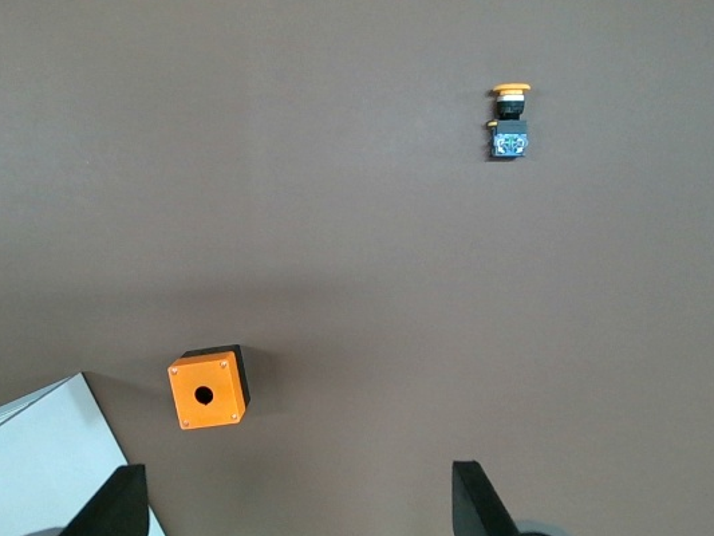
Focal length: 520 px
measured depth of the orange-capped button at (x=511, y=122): 57cm.
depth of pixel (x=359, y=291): 63cm.
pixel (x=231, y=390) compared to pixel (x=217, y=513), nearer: Pixel (x=231, y=390).
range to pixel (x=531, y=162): 60cm.
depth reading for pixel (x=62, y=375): 65cm.
